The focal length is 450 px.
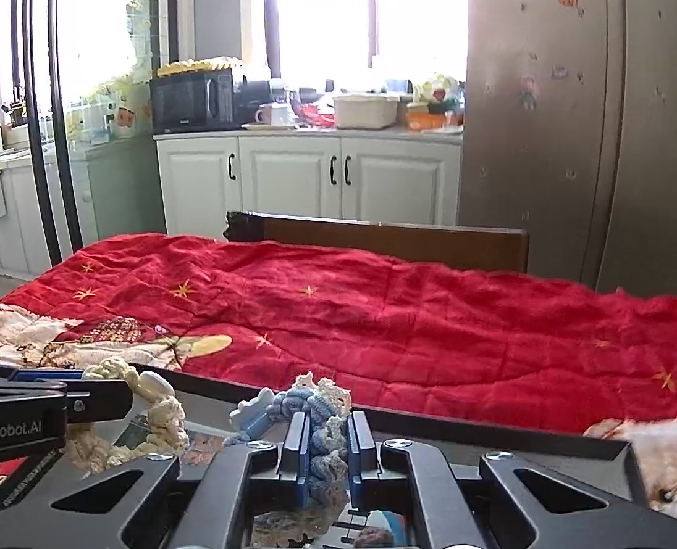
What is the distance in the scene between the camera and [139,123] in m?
1.97

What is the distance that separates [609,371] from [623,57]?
3.501 feet

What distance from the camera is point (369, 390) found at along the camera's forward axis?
12.50 inches

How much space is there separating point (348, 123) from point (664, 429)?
1.65 metres

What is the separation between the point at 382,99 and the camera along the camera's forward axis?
1705mm

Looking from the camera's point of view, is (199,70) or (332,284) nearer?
(332,284)

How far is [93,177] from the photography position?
1818 millimetres

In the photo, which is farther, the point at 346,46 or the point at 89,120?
the point at 346,46

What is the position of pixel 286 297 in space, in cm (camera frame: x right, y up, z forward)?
(-5.0, -2.1, 43.8)

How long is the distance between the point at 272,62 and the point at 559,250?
1.63 m

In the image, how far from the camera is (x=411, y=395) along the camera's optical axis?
310 mm

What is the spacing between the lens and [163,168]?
200.5cm

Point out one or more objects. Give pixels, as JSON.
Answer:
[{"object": "tray", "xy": [487, 424]}]

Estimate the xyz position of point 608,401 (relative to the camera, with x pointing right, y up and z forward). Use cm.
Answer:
(20.3, -9.1, 29.3)

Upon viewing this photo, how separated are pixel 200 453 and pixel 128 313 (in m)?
0.23

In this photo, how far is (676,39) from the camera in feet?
2.86

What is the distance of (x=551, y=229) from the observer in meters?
1.20

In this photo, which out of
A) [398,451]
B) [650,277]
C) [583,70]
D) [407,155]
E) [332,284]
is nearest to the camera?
[398,451]
